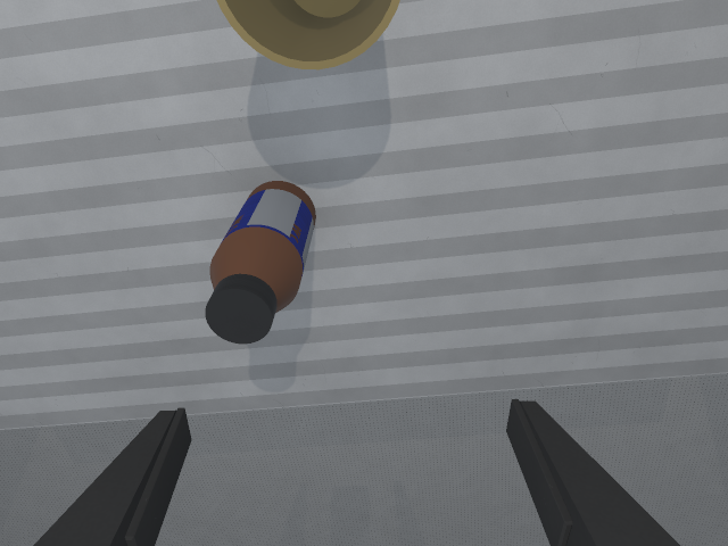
The distance from the camera to pixel (191, 262) is 345 millimeters.
Between the bottle seen at (261, 262) and pixel (358, 52), the lens is nearest to pixel (358, 52).
Judging by eye, pixel (655, 287) is 348 millimeters from the camera.
Looking at pixel (394, 284) and pixel (307, 14), the one further back is pixel (394, 284).
In camera coordinates, pixel (648, 207) has a depth of 319 millimeters.
The depth of pixel (322, 88) is 287 millimeters.
